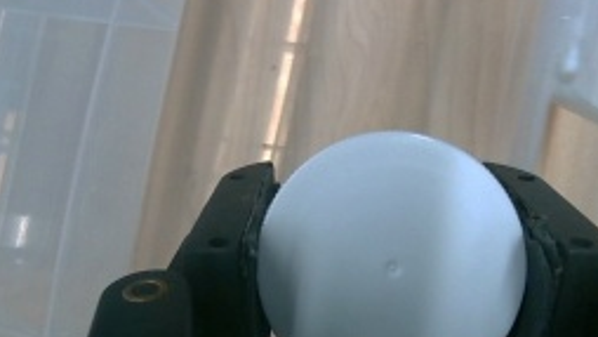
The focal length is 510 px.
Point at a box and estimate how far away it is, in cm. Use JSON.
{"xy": [81, 67], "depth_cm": 29.0}
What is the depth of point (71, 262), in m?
0.288
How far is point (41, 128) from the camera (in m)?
0.295
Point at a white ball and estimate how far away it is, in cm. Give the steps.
Location: (391, 253)
Edges: (260, 265), (523, 265)
Span in pixels = 523 - 260 = 263 px
True span: about 4.5 cm
Depth = focal length * true span / span in pixels = 510 * 4.5 / 263 = 8.7 cm
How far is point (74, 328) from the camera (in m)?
0.287
